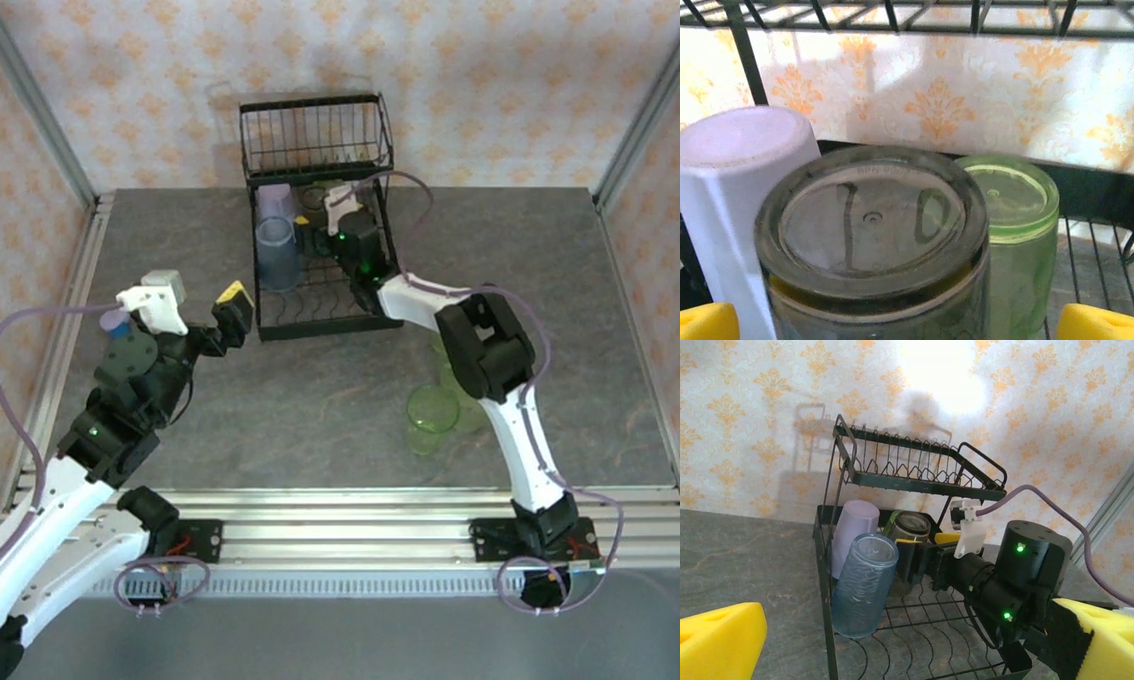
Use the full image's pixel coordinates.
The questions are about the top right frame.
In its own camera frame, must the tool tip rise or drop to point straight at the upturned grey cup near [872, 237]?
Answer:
Up
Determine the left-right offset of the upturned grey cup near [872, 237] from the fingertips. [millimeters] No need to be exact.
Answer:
6 mm to the left
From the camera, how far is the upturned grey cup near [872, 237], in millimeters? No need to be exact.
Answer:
84 mm
